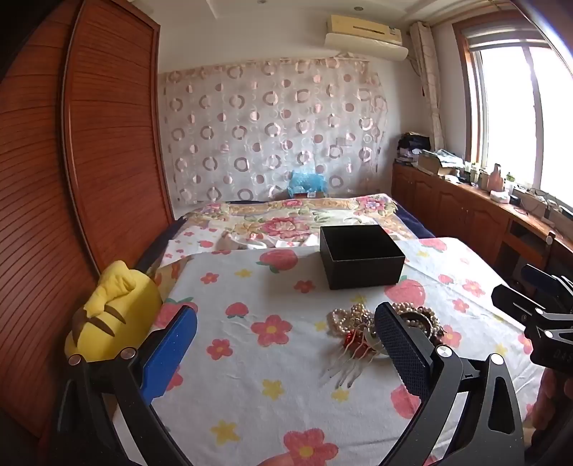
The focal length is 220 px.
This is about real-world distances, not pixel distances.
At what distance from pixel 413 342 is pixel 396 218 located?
4.496ft

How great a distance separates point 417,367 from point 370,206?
4.910ft

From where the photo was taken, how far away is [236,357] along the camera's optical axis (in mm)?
244

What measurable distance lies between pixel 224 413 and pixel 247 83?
228.1 cm

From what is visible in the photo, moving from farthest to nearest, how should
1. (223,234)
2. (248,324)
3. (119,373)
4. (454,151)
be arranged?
(454,151)
(223,234)
(248,324)
(119,373)

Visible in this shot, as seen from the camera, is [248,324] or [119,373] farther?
[248,324]

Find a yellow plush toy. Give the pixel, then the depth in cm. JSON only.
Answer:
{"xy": [114, 315], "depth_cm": 40.2}

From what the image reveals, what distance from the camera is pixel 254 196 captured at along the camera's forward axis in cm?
220.8

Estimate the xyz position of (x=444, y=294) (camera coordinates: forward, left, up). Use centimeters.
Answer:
(30.6, -27.7, -8.9)

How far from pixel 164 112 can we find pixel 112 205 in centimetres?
161.2

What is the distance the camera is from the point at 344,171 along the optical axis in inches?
83.61

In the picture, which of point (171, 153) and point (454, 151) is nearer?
point (454, 151)

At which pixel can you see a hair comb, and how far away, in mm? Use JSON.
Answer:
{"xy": [349, 362], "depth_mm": 230}

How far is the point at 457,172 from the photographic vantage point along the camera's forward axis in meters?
1.380

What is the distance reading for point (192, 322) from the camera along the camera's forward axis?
0.333 ft

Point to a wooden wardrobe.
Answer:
(72, 179)

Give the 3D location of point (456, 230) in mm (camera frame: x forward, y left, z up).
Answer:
(1299, -1280, 102)

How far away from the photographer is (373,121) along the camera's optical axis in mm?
1870

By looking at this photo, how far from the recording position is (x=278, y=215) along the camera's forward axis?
1386 mm

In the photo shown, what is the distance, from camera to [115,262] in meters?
0.480
